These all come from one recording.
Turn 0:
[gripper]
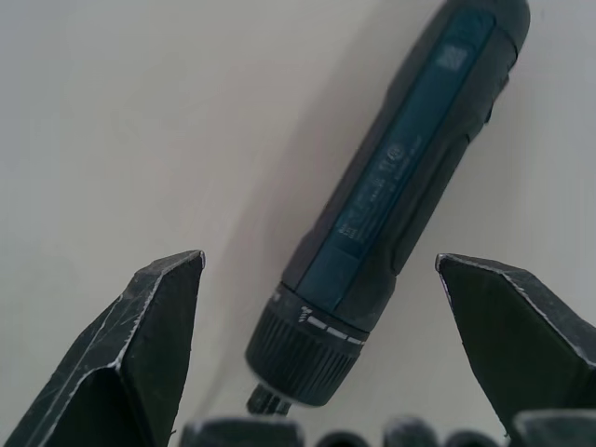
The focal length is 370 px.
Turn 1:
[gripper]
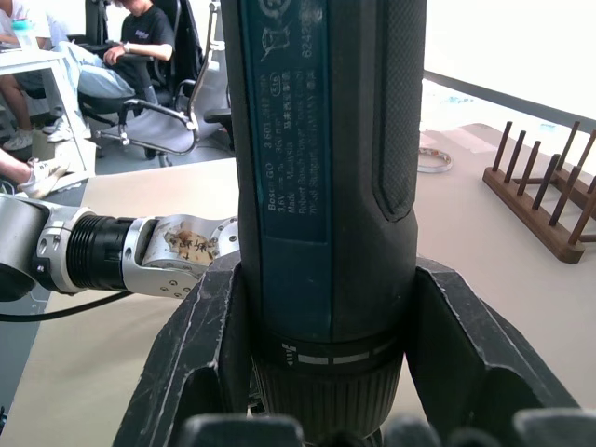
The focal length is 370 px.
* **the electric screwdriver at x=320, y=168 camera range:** 6.1 cm
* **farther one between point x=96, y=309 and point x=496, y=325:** Point x=96, y=309
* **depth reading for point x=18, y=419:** 26.8 cm
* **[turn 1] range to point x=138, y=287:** 27.6 cm
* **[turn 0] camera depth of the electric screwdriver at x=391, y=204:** 11.5 cm
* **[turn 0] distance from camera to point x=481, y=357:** 8.3 cm
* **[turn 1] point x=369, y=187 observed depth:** 6.2 cm
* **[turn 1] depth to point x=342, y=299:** 6.9 cm
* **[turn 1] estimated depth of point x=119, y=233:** 27.5 cm
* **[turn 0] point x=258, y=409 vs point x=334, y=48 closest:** Point x=258, y=409
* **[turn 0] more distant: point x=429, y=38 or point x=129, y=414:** Point x=429, y=38
